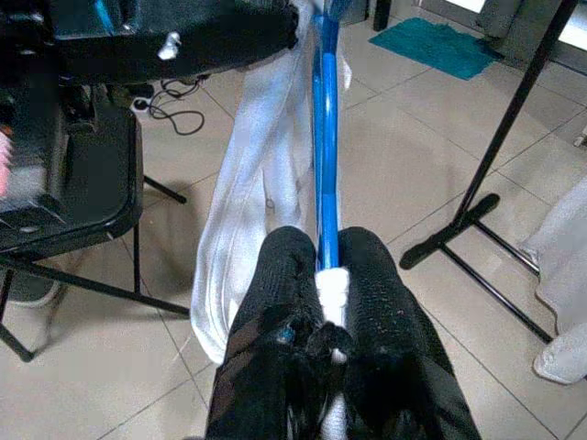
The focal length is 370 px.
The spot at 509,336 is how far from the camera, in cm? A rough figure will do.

The camera is 85 cm from the spot at 509,336.

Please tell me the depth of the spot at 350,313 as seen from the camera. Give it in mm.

Somewhere near 69 mm.

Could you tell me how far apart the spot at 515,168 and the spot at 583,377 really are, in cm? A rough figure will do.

64 cm

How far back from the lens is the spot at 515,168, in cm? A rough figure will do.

Maybe 116 cm.

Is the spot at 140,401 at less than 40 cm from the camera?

no

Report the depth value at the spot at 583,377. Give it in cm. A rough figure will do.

I'd say 76 cm.

